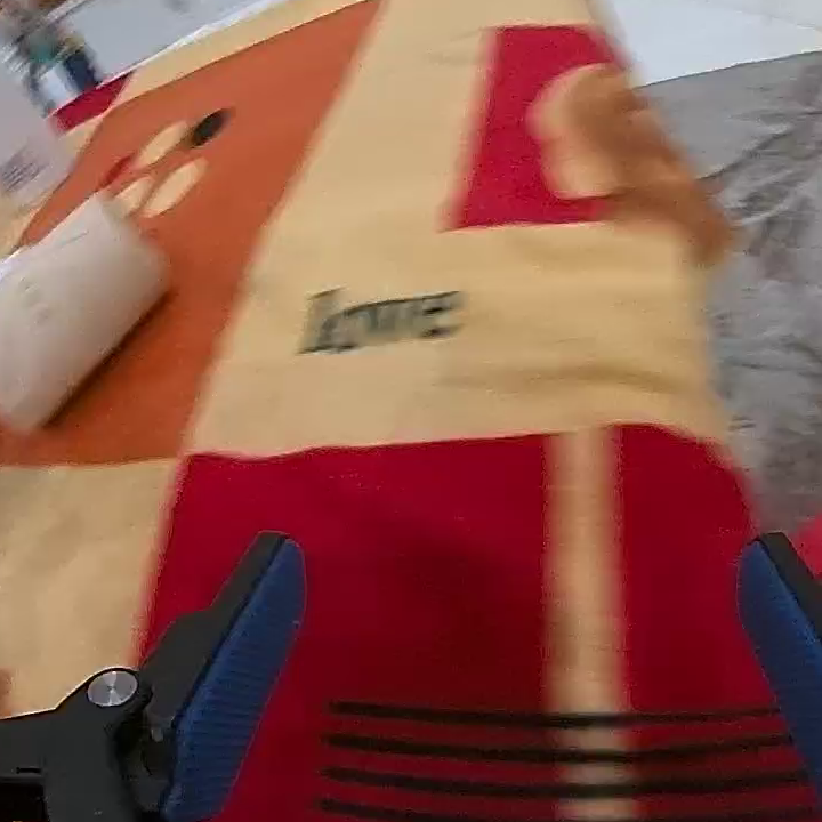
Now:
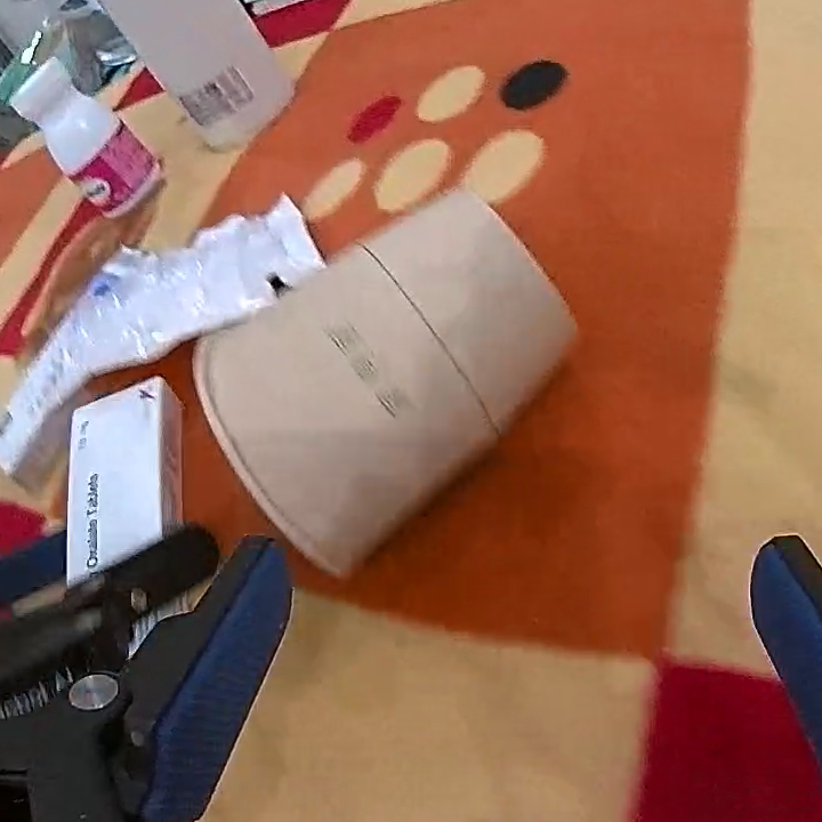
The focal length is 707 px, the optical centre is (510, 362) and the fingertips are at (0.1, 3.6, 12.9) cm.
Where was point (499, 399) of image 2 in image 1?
[108, 315]
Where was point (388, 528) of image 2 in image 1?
[49, 411]
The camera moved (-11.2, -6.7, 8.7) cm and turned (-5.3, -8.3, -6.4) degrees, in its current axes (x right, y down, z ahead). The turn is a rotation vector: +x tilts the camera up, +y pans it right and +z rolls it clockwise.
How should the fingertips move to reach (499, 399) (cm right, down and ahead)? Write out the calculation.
Same point in image 1: (108, 315)
Lens distortion: too large to triangulate
Depth by eye ≈ 17.4 cm
Right of the camera = (x - centre x) · depth / focal length = (499 - 510) · 17.4 / 707 = -0.3 cm
Down from the camera = (y - centre y) · depth / focal length = (399 - 362) · 17.4 / 707 = 0.9 cm
Offset = (right, down, depth) - fingertips = (-0.3, 0.9, 17.4) - (0.1, 3.6, 12.9) = (-0.4, -2.7, 4.5) cm
Between the fingers? no
